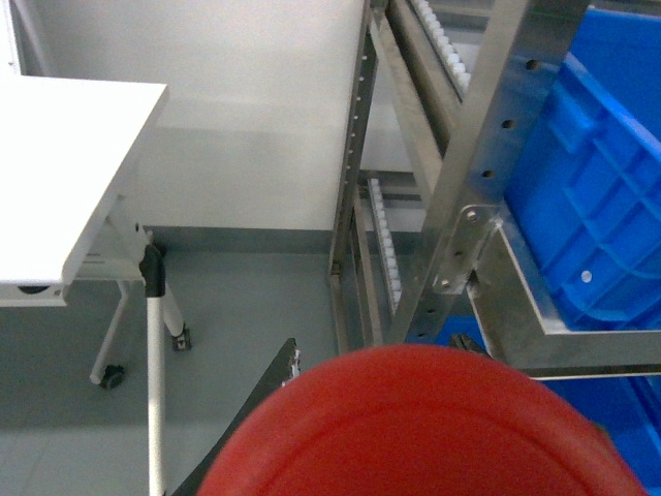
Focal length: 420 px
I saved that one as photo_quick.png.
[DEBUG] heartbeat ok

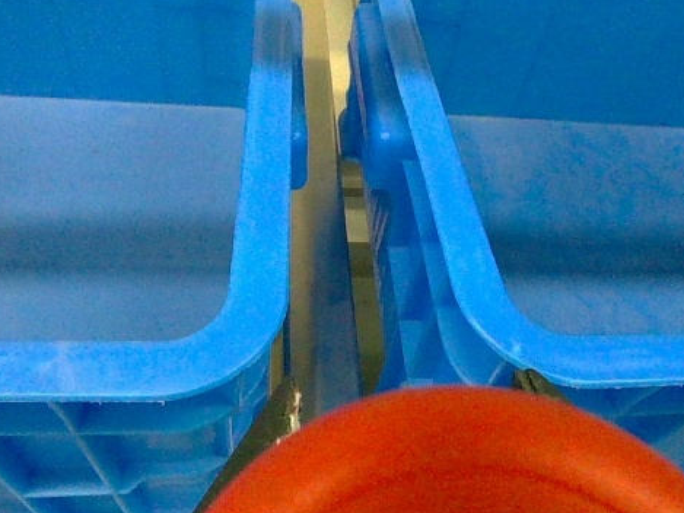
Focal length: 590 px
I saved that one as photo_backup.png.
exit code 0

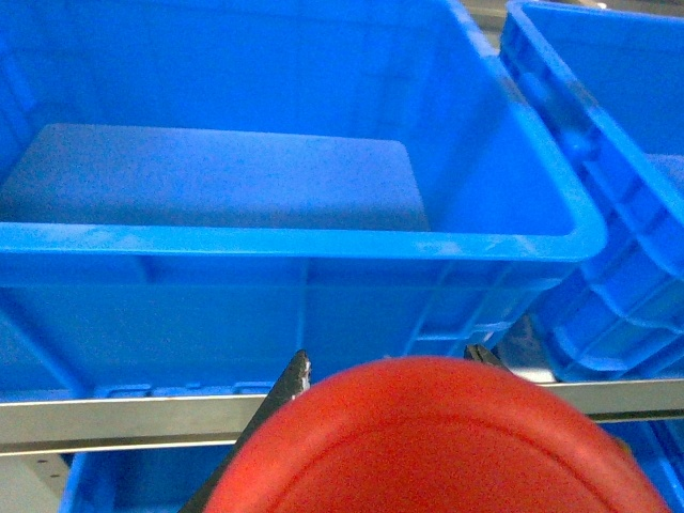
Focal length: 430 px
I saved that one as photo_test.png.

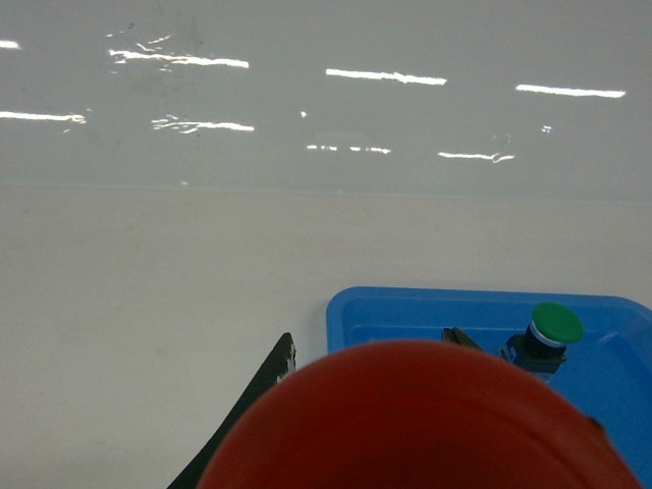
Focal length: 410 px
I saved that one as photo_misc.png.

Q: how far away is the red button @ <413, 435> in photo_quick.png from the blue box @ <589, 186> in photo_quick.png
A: 35.1cm
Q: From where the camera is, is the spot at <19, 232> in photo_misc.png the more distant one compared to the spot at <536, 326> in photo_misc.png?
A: yes
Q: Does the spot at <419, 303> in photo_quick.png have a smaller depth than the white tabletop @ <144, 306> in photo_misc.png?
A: no
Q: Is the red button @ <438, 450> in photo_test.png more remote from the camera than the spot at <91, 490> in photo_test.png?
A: no
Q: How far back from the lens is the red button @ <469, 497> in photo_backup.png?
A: 6.0cm
